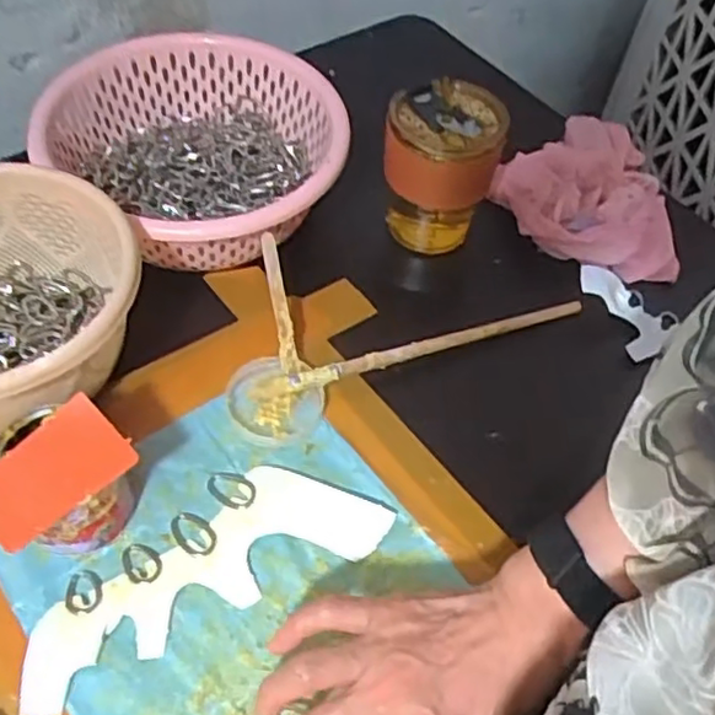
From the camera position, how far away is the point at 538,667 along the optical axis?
1.175 feet

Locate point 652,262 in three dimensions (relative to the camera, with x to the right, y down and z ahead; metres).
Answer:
(0.235, -0.076, 0.606)

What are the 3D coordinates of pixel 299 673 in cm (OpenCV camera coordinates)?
(-2.7, 14.8, 35.8)

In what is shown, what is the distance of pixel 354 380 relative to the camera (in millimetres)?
524

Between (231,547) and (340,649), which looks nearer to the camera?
(340,649)

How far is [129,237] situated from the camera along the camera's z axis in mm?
464

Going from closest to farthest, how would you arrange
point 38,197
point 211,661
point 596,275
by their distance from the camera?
point 211,661 < point 38,197 < point 596,275

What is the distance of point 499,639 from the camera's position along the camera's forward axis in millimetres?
364

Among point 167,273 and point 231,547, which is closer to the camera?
point 231,547

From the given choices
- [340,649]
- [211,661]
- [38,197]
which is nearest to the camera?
[340,649]

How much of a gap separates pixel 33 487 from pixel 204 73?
383 mm

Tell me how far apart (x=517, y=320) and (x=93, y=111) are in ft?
1.205

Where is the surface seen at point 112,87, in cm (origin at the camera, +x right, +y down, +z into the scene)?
(-19.4, -21.4, 60.4)

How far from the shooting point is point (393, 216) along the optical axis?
625 millimetres

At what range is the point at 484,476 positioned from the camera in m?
0.504

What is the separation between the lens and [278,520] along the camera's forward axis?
1.544 feet

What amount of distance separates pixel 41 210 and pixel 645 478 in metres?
0.407

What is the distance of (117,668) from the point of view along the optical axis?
0.417 m

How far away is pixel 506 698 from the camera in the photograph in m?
0.354

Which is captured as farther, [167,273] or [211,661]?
[167,273]

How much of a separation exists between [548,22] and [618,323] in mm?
512

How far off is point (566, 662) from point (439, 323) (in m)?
0.271
